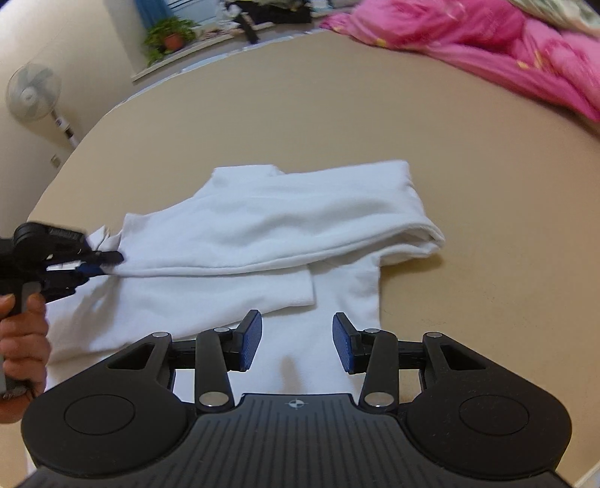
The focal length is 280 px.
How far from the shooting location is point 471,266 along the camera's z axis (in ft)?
0.755

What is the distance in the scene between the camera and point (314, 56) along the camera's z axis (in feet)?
2.430

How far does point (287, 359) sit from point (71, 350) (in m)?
0.276

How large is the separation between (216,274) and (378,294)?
15.0 cm

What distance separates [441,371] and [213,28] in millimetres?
2380

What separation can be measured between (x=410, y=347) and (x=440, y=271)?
17.1cm

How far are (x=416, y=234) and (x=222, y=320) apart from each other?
0.579 ft

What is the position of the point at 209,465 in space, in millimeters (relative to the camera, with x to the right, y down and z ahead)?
(-16, 38, 37)

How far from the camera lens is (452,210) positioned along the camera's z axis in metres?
0.275

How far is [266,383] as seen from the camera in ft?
0.648

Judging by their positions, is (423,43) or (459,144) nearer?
(459,144)

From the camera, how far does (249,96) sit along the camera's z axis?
0.590 m

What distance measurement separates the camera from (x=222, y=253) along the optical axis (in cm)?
27.1

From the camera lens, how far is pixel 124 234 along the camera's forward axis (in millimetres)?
338

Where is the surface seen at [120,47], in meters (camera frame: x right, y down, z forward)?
(-1.224, -1.392, 1.226)

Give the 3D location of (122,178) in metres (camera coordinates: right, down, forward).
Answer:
(-0.373, -0.153, 0.491)

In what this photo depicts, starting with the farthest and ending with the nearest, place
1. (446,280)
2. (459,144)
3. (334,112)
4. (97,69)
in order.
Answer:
1. (97,69)
2. (334,112)
3. (459,144)
4. (446,280)

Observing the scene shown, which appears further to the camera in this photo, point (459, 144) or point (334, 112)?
point (334, 112)

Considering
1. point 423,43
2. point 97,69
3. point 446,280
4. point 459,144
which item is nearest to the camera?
point 446,280

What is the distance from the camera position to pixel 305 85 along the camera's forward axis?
567mm

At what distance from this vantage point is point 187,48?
4.820ft

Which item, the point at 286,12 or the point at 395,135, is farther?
the point at 286,12

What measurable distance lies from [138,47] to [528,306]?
2469 mm
